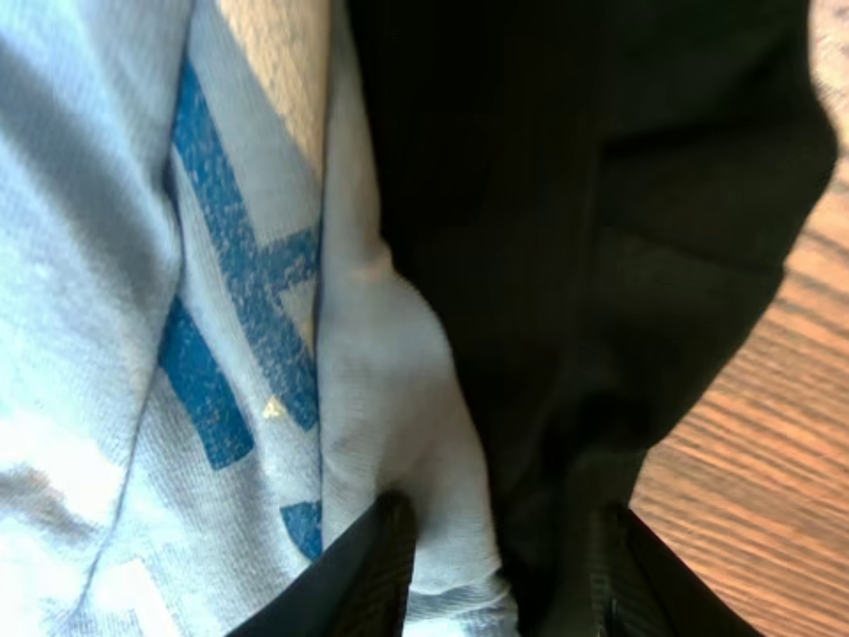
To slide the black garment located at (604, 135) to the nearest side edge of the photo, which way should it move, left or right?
right
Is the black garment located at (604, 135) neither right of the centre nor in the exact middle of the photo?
no
